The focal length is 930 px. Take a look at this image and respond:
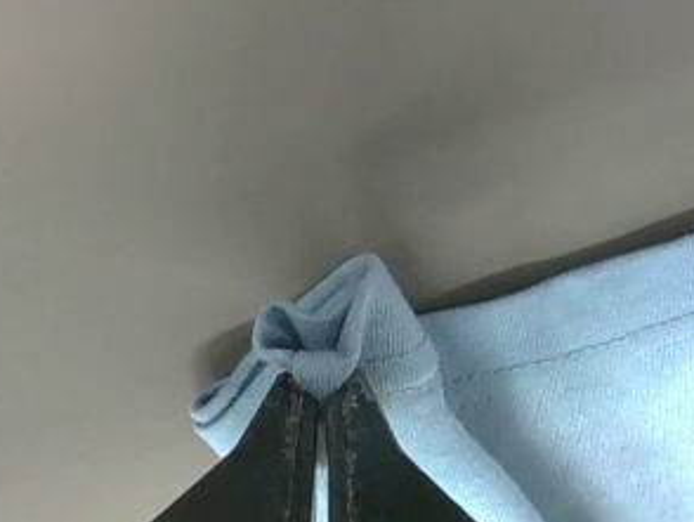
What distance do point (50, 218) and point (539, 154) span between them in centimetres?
8.2

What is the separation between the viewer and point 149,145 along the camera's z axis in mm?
148

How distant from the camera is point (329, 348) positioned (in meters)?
0.151

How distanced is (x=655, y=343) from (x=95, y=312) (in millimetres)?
104

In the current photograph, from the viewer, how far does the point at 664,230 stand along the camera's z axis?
16.4 centimetres

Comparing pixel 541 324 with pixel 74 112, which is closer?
pixel 74 112

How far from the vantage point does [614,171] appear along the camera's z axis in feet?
0.515

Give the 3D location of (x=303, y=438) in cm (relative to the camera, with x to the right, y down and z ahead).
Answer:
(-0.5, 2.2, 11.3)

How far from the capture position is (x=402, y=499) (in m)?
0.092

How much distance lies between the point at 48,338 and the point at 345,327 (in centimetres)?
5.7

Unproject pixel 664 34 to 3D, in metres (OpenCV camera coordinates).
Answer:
(0.049, -0.035, 0.144)

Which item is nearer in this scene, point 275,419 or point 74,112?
point 275,419

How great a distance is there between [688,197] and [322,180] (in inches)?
2.49

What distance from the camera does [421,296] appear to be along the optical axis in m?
0.168

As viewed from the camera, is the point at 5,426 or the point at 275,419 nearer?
the point at 275,419

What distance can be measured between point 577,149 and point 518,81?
1.7cm

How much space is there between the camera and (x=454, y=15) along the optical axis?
0.140 m

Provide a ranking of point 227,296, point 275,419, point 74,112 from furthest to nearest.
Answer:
point 227,296, point 74,112, point 275,419

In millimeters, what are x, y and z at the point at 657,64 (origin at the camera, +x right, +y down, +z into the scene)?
(49, -31, 147)

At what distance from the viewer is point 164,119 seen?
0.146m

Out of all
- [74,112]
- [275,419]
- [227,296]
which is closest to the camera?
[275,419]

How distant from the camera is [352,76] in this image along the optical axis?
0.144 m

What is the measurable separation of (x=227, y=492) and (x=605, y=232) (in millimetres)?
95
